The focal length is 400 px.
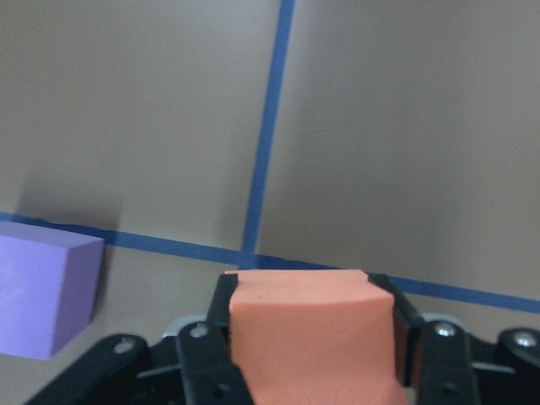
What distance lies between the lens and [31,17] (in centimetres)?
26.2

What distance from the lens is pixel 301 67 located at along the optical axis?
0.280 meters

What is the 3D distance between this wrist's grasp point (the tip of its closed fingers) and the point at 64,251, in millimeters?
129

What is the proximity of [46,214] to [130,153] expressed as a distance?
2.63 inches

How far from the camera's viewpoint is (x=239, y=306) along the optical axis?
0.416ft

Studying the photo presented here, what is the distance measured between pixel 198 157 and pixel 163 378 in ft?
0.658

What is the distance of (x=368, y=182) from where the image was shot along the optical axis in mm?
282

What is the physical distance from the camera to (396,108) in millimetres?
286

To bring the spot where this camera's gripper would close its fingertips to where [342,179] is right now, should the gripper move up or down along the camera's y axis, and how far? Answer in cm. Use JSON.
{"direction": "up", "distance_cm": 5.4}

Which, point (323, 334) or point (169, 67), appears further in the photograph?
point (169, 67)

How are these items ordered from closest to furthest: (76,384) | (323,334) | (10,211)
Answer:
(76,384) < (323,334) < (10,211)

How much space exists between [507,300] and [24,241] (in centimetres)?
31.5

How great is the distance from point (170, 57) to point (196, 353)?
225mm

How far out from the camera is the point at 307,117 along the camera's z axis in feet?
0.915

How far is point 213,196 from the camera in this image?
27.0 centimetres

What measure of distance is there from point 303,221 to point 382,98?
0.106 m

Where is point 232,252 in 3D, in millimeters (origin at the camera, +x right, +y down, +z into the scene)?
(-30, 36, 270)

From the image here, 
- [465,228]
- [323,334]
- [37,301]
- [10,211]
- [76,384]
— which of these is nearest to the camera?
[76,384]

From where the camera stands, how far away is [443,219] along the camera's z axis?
287 millimetres

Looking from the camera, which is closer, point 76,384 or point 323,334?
point 76,384

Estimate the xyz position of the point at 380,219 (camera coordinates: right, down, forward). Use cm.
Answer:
(7.4, 1.4, 28.2)

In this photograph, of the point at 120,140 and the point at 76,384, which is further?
the point at 120,140

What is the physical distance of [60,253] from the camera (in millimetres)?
201

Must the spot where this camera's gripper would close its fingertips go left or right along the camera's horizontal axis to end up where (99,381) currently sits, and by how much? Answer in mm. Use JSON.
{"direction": "left", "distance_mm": 52}

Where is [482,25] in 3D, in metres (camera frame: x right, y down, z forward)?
(0.154, -0.132, 0.295)

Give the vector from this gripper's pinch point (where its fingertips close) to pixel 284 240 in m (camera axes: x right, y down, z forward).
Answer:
(-0.006, -0.011, 0.115)

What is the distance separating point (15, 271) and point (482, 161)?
30.5 cm
